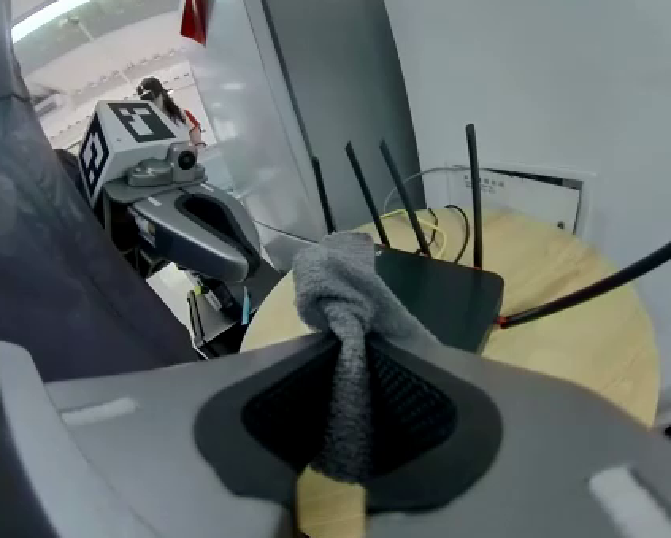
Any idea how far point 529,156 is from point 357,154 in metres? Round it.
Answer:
around 0.43 m
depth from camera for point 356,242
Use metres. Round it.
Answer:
around 0.12 m
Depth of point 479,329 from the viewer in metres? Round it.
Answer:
around 0.23 m
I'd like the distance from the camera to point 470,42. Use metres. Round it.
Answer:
around 0.29 m
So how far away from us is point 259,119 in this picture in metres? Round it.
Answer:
around 0.50 m
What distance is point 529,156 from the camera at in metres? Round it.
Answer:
around 0.34 m
